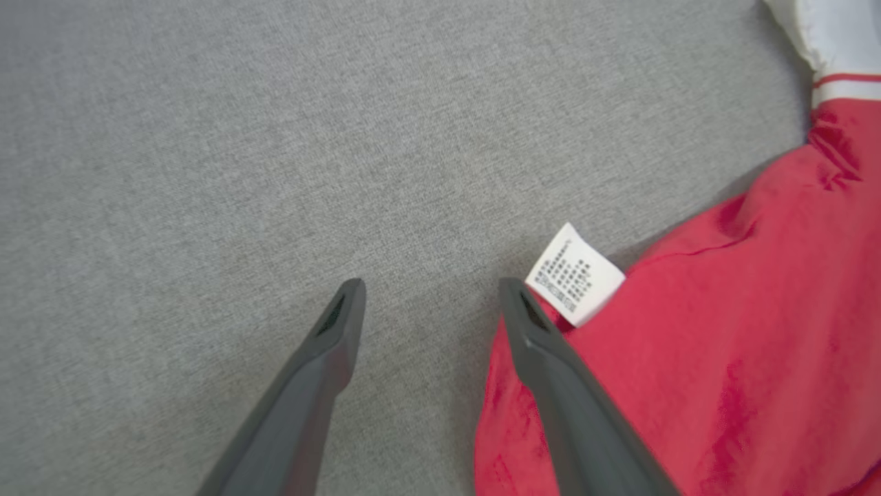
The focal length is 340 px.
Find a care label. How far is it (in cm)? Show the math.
Position in the image: (575, 273)
Opposite edges: (544, 250), (603, 303)
Size in the image = sqrt((603 - 544)^2 + (303 - 250)^2) = 79 px
Actual size ≈ 2.8 cm
Distance = focal length * actual size / size in the image = 340 * 2.8 / 79 = 12.1 cm
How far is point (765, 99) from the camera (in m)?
0.165
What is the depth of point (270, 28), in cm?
14.3
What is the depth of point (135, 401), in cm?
11.0
